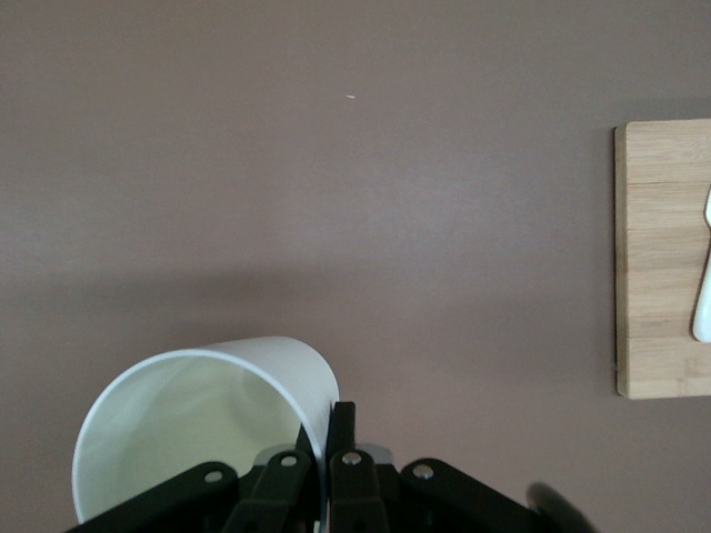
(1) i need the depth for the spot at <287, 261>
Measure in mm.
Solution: 359
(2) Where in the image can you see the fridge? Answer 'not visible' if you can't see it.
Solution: not visible
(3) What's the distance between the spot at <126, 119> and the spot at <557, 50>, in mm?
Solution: 362
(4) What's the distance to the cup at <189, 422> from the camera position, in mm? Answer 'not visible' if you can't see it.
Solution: 176
